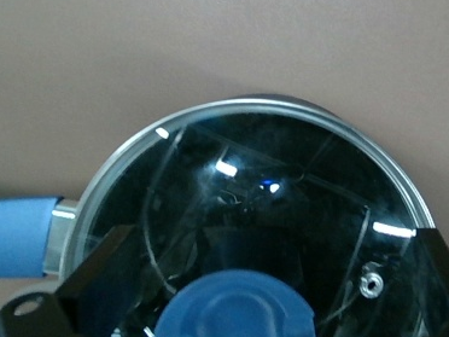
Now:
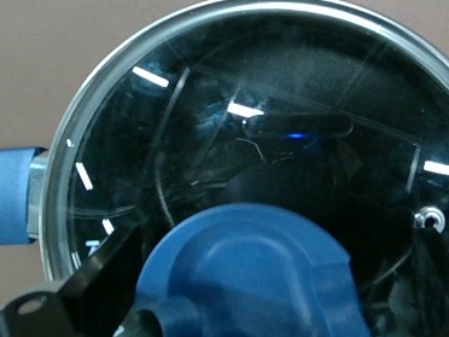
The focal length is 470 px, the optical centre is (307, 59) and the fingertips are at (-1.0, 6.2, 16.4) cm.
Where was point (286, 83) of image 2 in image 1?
[264, 148]
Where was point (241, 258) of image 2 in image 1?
[233, 308]
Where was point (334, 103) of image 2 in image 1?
[302, 165]
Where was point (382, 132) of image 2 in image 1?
[337, 193]
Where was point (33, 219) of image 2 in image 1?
[51, 256]
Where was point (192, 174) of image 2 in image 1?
[186, 219]
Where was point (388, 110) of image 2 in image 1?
[343, 176]
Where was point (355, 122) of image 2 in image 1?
[316, 184]
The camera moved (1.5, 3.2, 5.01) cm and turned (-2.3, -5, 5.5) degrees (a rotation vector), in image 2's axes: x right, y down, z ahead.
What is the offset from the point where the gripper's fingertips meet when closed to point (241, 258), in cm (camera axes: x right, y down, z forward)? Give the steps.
Same point in image 1: (233, 308)
Lens distortion: small
Without the rotation = (233, 308) rotated by (2.3, 5, -5.5) degrees = (298, 286)
Disparity in x = 298 − 241 = 57 px
Pixels from centre = 298 − 307 = -9 px
Depth = (focal length × move right − pixels from centre × move ahead) / disparity = (470 × 1.5 − (-9) × 5.01) / 57 = (705 − (-45.09)) / 57 = 750.09 / 57 = 13.2 cm
Right of the camera = (x − centre x) × depth / focal length = (241 − 307) × 13.2 / 470 = -1.9 cm
Down from the camera = (y − centre y) × depth / focal length = (258 − 59) × 13.2 / 470 = 5.6 cm
From the fingertips = (right, down, depth) − fingertips = (-1.9, 5.6, 13.2) − (-1.0, 6.2, 16.4) = (-0.9, -0.6, -3.2) cm
If I closed now, would that point be between the fingertips? maybe
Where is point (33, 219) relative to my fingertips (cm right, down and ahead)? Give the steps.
Same point in image 1: (51, 256)
Lens distortion: small
Without the rotation = (51, 256) rotated by (2.3, 5, -5.5) degrees = (123, 247)
Disparity in x = 123 − 33 = 90 px
Pixels from centre = 123 − 307 = -184 px
Depth = (focal length × move right − pixels from centre × move ahead) / disparity = (470 × 1.5 − (-184) × 5.01) / 90 = (705 − (-921.84)) / 90 = 1626.84 / 90 = 18.1 cm
Right of the camera ≈ -10.7 cm
Down from the camera ≈ 6.2 cm
From the fingertips = (right, down, depth) − fingertips = (-10.7, 6.2, 18.1) − (-1.0, 6.2, 16.4) = (-9.7, 0.0, 1.7) cm
If I closed now, would that point be between the fingertips? no
